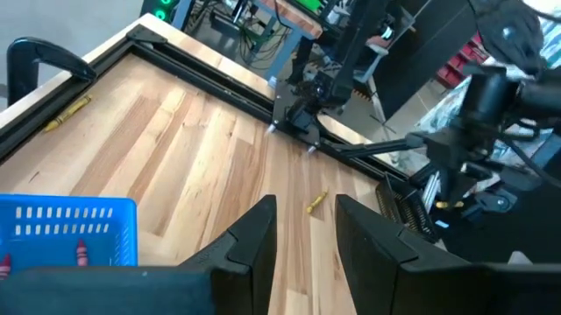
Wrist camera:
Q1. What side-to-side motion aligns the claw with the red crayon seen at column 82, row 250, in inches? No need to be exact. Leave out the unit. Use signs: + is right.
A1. -8

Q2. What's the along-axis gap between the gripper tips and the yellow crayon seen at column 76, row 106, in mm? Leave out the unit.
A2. 296

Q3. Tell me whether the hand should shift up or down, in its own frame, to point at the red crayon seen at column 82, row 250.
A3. down

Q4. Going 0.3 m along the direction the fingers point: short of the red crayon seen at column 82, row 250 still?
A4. nope

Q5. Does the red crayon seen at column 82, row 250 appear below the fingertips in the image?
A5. yep

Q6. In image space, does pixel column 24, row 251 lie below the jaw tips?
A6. yep

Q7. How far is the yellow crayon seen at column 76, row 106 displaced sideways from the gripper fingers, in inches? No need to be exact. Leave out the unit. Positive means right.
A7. -12

